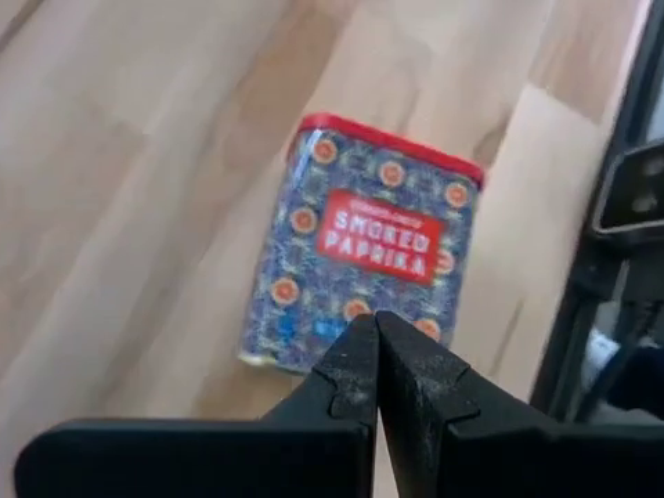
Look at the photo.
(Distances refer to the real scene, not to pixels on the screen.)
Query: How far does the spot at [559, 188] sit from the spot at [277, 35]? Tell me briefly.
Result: Approximately 0.147 m.
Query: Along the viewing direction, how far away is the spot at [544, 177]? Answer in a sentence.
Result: That's 0.211 m.
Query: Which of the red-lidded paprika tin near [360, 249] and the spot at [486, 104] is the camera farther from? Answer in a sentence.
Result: My answer is the spot at [486, 104].
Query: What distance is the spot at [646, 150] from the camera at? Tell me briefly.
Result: About 0.192 m from the camera.
